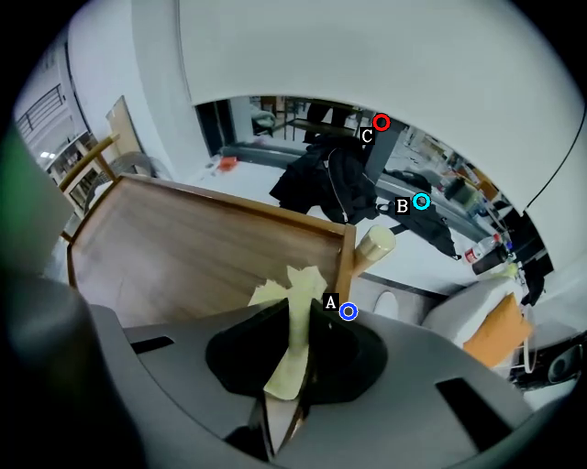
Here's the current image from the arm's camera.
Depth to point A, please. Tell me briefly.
6.4cm from the camera.
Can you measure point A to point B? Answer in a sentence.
They're about 77.4cm apart.
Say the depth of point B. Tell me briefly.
Close to 54.2cm.
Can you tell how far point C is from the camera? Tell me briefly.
Looks like 35.9cm.
